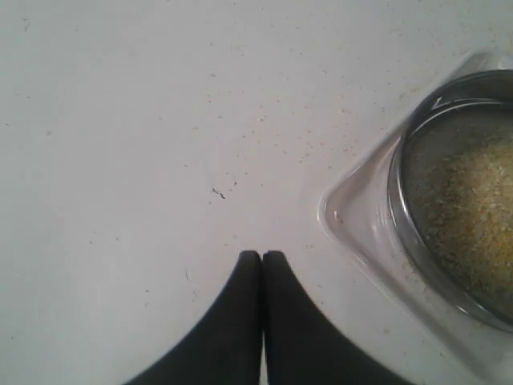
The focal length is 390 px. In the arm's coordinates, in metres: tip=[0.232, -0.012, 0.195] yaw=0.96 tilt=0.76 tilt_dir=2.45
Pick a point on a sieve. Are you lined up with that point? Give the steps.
Sieve: at (467, 114)
Spot straight below the gripper: (236, 315)
Error right in the picture ~ 0.204 m
Error up in the picture ~ 0.174 m
Picture right, in the arm's axes = (cos(yaw), sin(yaw)) = (cos(0.96), sin(0.96)) = (0.574, 0.819)
Picture up, in the arm's axes = (-sin(yaw), cos(yaw)) = (-0.819, 0.574)
Move = error right * picture right + error up * picture up = 0.204 * (0.574, 0.819) + 0.174 * (-0.819, 0.574) = (-0.025, 0.267) m
Target = tip + move = (0.232, -0.012) + (-0.025, 0.267) = (0.207, 0.255) m
Length of the move = sqrt((-0.025)**2 + 0.267**2) = 0.268 m
Lined up (within 0.02 m)? 0.268 >= 0.02, so no
